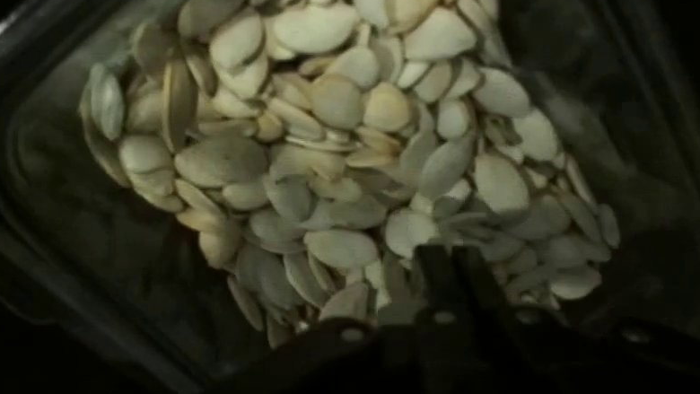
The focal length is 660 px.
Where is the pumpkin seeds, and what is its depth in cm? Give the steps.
Location: (355, 126)
Edge pixels: (180, 222), (513, 66)
Size in the image = sqrt((513 - 180)^2 + (222 - 66)^2) = 368 px
True size: about 9.7 cm
Depth = focal length * true size / size in the image = 660 * 9.7 / 368 = 17.4 cm
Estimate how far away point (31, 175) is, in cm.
14.3
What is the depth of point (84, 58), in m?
0.134
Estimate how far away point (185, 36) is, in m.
0.149
